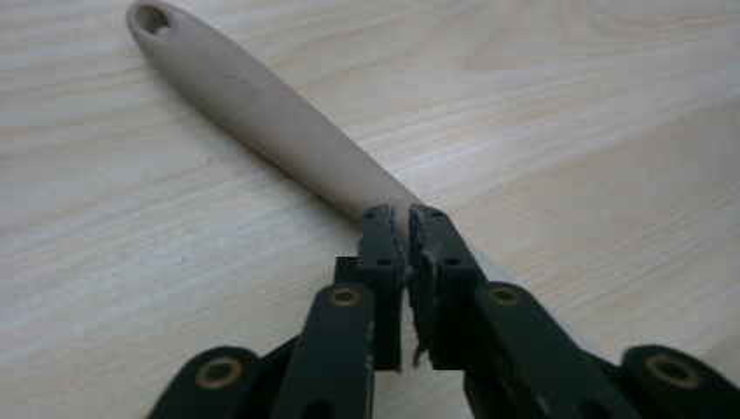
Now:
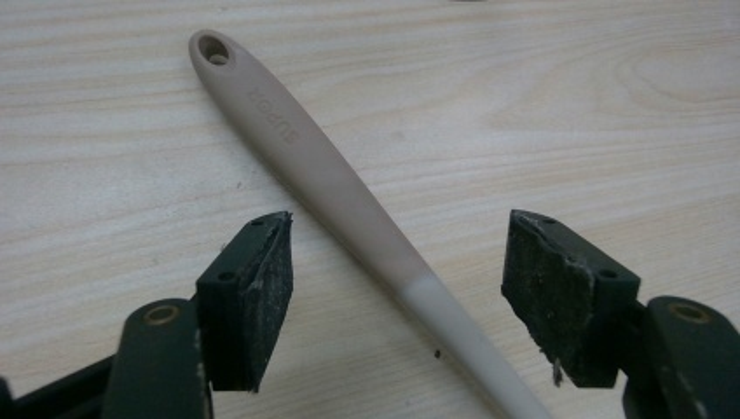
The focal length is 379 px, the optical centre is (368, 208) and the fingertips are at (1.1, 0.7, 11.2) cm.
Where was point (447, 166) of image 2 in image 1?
[431, 112]
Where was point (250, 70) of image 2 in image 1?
[195, 32]
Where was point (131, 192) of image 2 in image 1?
[86, 183]
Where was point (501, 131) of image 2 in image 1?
[478, 73]
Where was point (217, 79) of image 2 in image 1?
[161, 50]
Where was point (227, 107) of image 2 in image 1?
[178, 78]
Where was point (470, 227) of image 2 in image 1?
[468, 170]
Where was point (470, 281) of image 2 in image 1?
[480, 226]
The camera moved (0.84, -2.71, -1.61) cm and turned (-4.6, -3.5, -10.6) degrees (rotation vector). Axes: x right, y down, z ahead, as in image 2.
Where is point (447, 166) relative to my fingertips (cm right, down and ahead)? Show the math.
Match in image 1: (431, 112)
Lens distortion: small
With the camera's turn undone = (431, 112) rotated by (4.6, 3.5, 10.6) degrees = (477, 94)
Disparity in y = 94 - 166 = -72 px
Pixels from centre = 94 - 208 = -114 px
Depth = (focal length * move down - pixels from centre * move ahead) / disparity = (379 * (-2.71) - (-114) * (-1.61)) / (-72) = (-1027.09 - 183.54) / (-72) = -1210.63 / (-72) = 16.8 cm
Right of the camera = (x - centre x) * depth / focal length = (447 - 368) * 16.8 / 379 = 3.5 cm
Down from the camera = (y - centre y) * depth / focal length = (166 - 208) * 16.8 / 379 = -1.9 cm
Offset = (right, down, depth) - fingertips = (3.5, -1.9, 16.8) - (1.1, 0.7, 11.2) = (2.4, -2.6, 5.6) cm
Would closing now pinch that exact spot? no
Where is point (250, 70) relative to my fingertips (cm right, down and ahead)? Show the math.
Match in image 1: (195, 32)
Lens distortion: small
With the camera's turn undone = (195, 32) rotated by (4.6, 3.5, 10.6) degrees = (254, -30)
Disparity in y = -30 - 70 = -100 px
Pixels from centre = -30 - 208 = -238 px
Depth = (focal length * move down - pixels from centre * move ahead) / disparity = (379 * (-2.71) - (-238) * (-1.61)) / (-100) = (-1027.09 - 383.18) / (-100) = -1410.27 / (-100) = 14.1 cm
Right of the camera = (x - centre x) * depth / focal length = (250 - 368) * 14.1 / 379 = -4.4 cm
Down from the camera = (y - centre y) * depth / focal length = (70 - 208) * 14.1 / 379 = -5.1 cm
Offset = (right, down, depth) - fingertips = (-4.4, -5.1, 14.1) - (1.1, 0.7, 11.2) = (-5.5, -5.8, 2.9) cm
Would closing now pinch that exact spot? no
